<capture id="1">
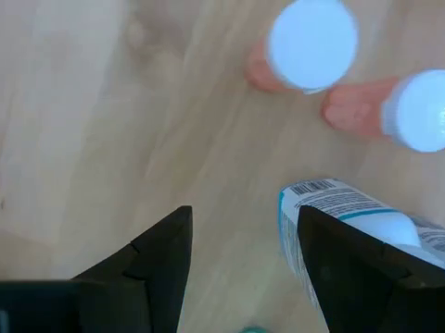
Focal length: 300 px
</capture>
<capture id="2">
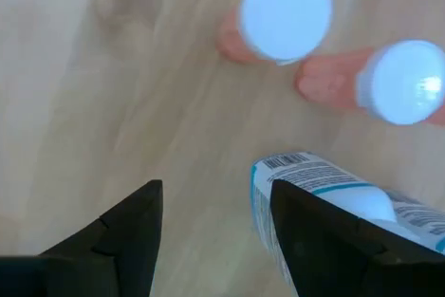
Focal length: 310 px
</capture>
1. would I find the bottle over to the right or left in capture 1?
Right.
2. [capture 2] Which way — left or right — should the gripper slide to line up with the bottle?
Right.
